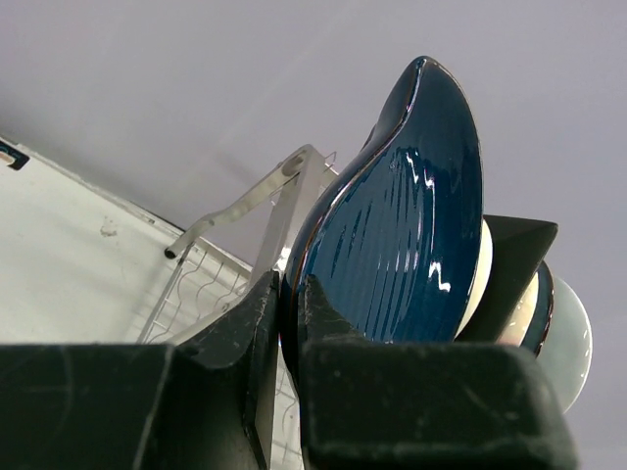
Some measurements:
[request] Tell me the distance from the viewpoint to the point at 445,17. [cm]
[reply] 42.0 centimetres
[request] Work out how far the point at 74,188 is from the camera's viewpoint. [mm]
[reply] 630 millimetres
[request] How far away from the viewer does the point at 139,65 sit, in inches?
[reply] 19.5 inches
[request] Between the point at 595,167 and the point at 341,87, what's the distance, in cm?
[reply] 38.4 centimetres
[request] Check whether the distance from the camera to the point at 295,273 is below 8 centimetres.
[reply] no
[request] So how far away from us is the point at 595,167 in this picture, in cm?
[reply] 54.5 centimetres
